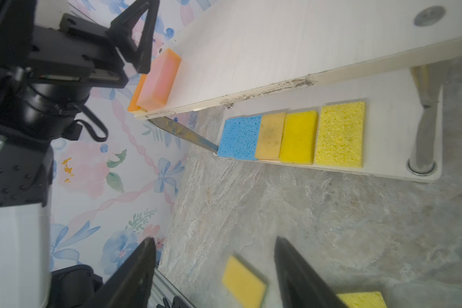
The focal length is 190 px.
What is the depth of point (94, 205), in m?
0.65
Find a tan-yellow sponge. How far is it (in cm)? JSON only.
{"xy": [340, 134], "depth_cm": 36.3}
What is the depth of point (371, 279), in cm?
32.6
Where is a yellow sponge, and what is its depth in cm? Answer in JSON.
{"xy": [242, 283], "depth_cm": 46.1}
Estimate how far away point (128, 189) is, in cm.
73.2
